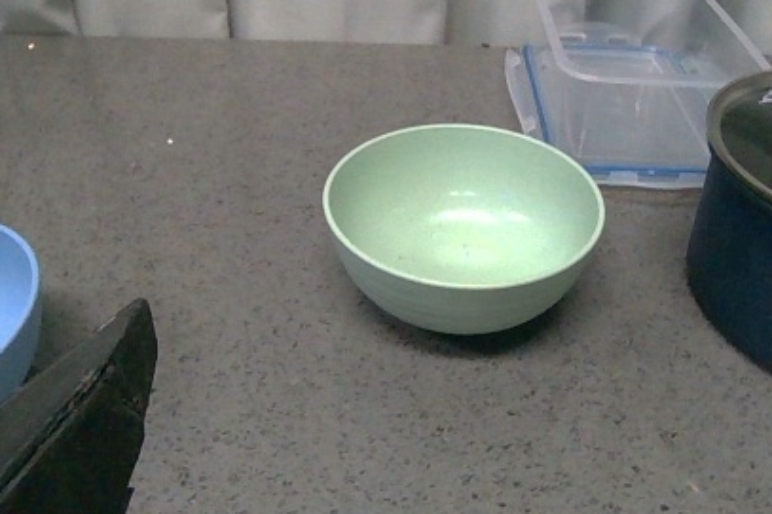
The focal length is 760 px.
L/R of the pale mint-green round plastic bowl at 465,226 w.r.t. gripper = Right.
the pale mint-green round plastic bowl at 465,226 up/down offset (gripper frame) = Down 0.186 m.
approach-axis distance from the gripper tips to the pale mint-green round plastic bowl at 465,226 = 0.278 m.
